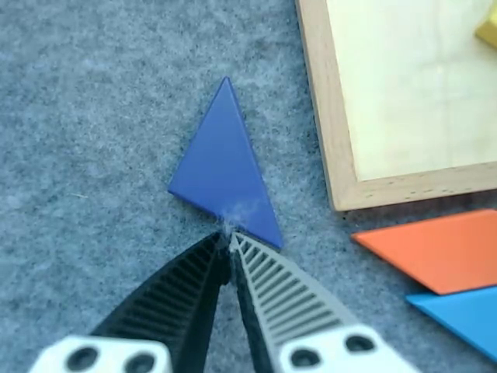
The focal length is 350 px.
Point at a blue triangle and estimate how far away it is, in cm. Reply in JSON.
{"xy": [218, 178], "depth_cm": 12.2}
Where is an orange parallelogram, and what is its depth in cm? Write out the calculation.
Pixel: (447, 252)
Edges: (424, 221), (437, 293)
Size in the image = sqrt((437 - 424)^2 + (293 - 221)^2) = 73 px
Real size ≈ 2.3 cm
Distance from the camera = focal length * real size / size in the image = 350 * 2.3 / 73 = 11.0 cm
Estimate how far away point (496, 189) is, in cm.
12.3
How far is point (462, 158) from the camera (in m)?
0.12
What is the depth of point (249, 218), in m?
0.12
